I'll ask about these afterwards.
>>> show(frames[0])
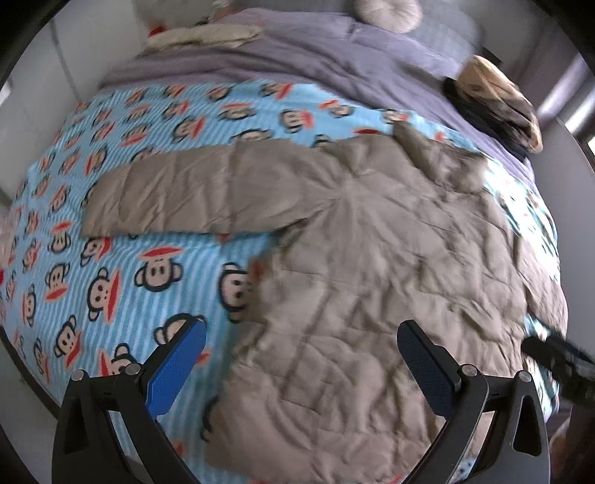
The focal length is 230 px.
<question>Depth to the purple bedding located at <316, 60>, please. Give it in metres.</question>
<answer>0.499</answer>
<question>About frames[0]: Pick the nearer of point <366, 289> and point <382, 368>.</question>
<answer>point <382, 368></answer>
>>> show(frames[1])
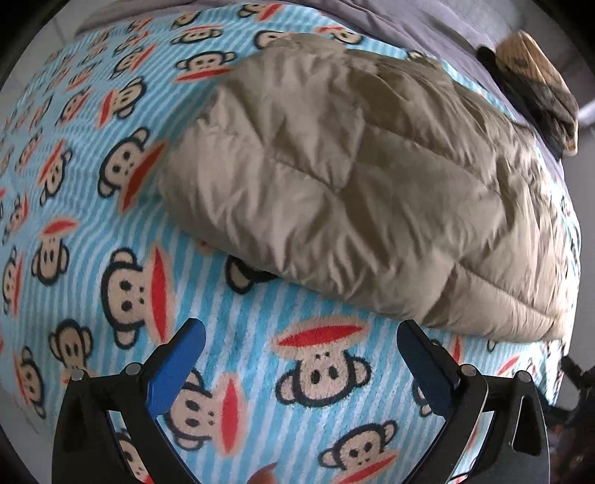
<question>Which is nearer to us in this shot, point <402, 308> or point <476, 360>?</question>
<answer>point <402, 308></answer>
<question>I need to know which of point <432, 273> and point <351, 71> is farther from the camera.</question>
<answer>point <351, 71></answer>
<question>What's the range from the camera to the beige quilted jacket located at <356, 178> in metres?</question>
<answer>0.124</answer>
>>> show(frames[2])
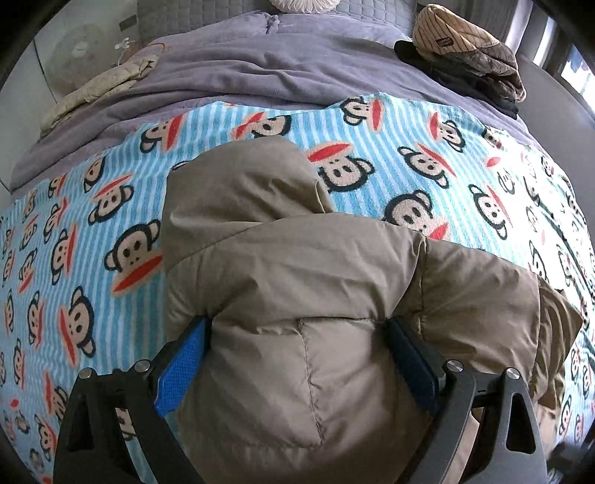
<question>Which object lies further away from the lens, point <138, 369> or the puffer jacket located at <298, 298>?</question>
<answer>puffer jacket located at <298, 298></answer>
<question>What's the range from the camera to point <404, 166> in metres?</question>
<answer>0.236</answer>
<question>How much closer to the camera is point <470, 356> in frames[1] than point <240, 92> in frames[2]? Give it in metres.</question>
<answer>0.119</answer>
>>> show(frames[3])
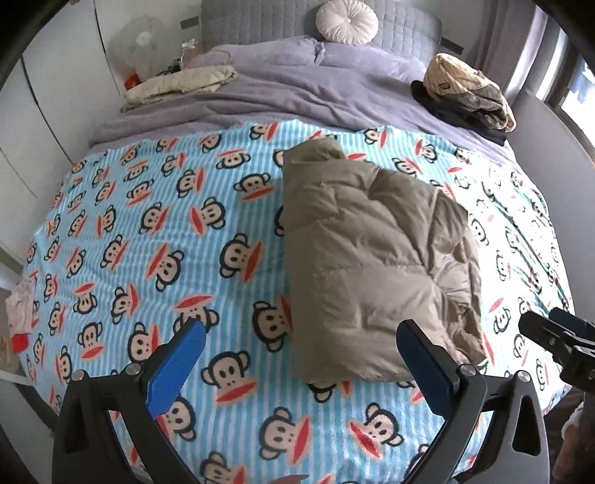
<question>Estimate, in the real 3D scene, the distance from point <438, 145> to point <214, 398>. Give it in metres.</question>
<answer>0.747</answer>
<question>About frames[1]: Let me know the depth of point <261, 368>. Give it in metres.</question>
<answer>0.151</answer>
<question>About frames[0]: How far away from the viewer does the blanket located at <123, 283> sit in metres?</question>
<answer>0.243</answer>
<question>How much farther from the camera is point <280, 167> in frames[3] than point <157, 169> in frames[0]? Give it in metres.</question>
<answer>0.158</answer>
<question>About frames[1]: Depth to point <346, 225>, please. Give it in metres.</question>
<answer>0.120</answer>
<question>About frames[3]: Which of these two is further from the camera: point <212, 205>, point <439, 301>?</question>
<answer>point <212, 205></answer>
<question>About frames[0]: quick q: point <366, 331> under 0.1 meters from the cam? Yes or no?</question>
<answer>no</answer>
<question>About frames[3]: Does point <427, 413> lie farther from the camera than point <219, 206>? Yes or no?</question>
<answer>no</answer>
